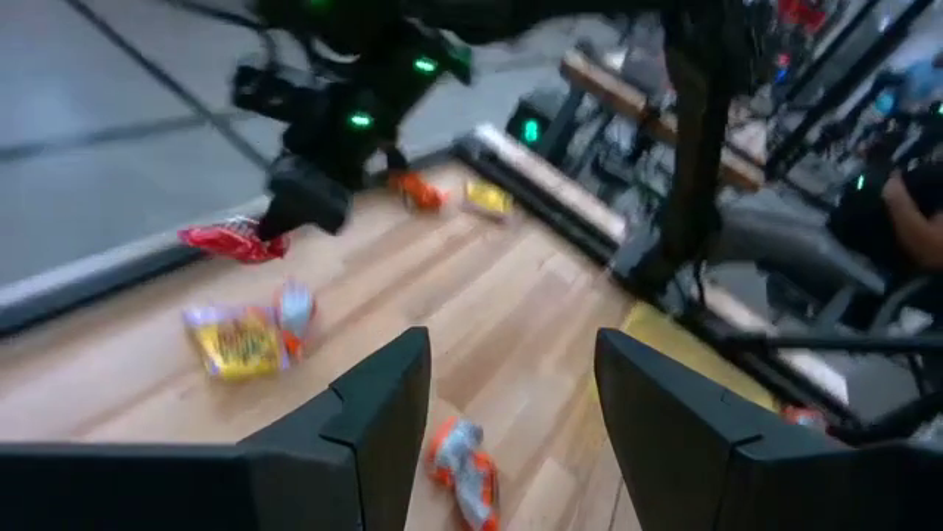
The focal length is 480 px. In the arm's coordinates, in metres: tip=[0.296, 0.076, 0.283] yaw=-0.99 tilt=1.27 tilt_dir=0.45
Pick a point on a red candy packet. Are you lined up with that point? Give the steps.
Red candy packet: pixel (227, 238)
Where the gripper would land, going straight down: below the image
Gap right in the image: about -0.143 m
Gap up in the image: about 0.248 m
Image right, in the arm's axes = (cos(yaw), sin(yaw)) = (cos(-0.99), sin(-0.99)) = (0.549, -0.836)
Image up, in the arm's axes = (-sin(yaw), cos(yaw)) = (0.836, 0.549)
Move = gap right * image right + gap up * image up = -0.143 * (0.549, -0.836) + 0.248 * (0.836, 0.549) = (0.129, 0.256) m
Target = tip + move = (0.296, 0.076) + (0.129, 0.256) = (0.425, 0.332) m
Distance to move = sqrt(0.129^2 + 0.256^2) = 0.287 m
Lined up (within 0.02 m)? 0.287 >= 0.02, so no
